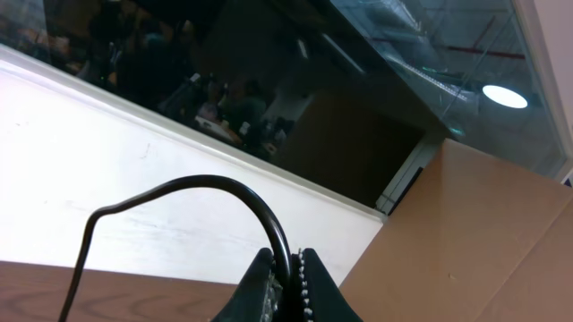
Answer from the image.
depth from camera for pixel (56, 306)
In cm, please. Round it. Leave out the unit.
53

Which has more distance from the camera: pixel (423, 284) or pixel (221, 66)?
pixel (423, 284)

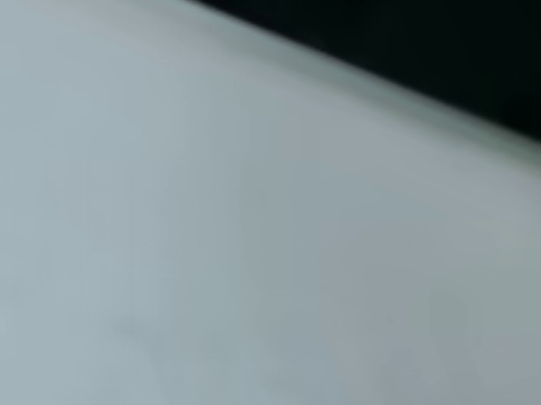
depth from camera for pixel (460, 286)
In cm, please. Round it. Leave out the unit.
68

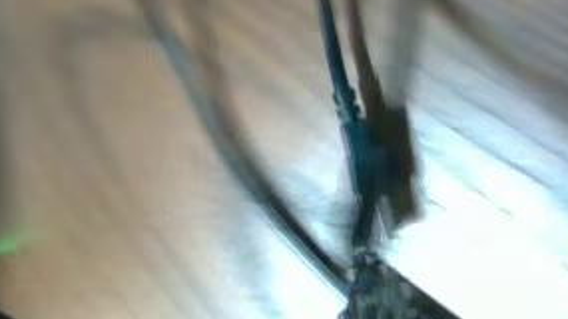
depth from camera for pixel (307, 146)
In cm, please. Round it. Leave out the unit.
21

